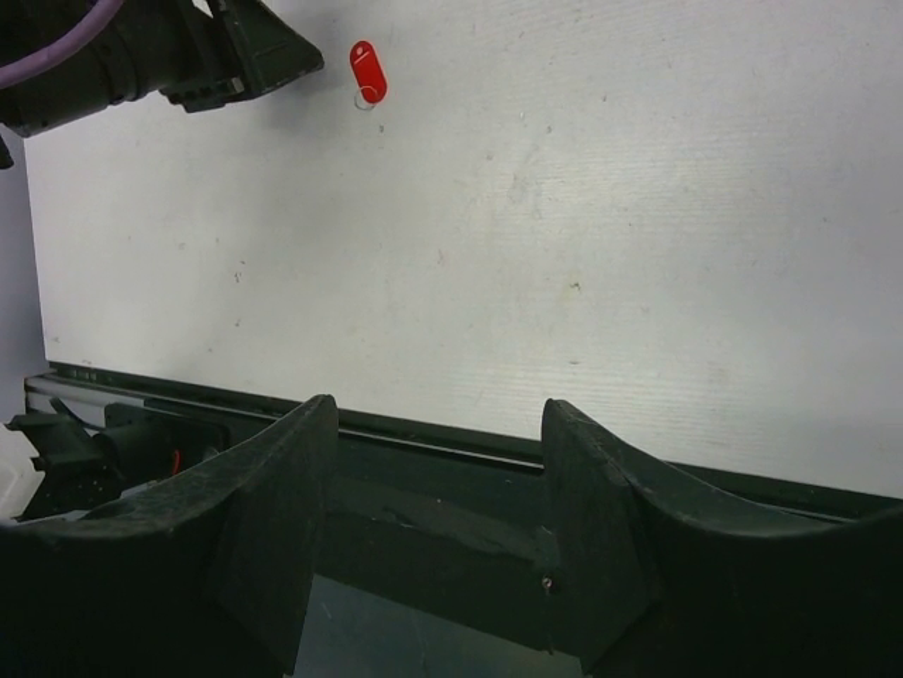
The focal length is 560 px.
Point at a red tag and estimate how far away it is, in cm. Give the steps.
Pixel: (364, 64)
Opposite edges: (358, 41), (377, 102)
Apparent span = sqrt((377 - 358)**2 + (102 - 41)**2) = 64 px
Actual span ~ 4.7 cm
Distance from the camera = focal length * actual span / apparent span = 560 * 4.7 / 64 = 41.1 cm
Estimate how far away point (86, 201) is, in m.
0.616
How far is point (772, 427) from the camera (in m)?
0.313
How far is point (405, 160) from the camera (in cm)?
40.7
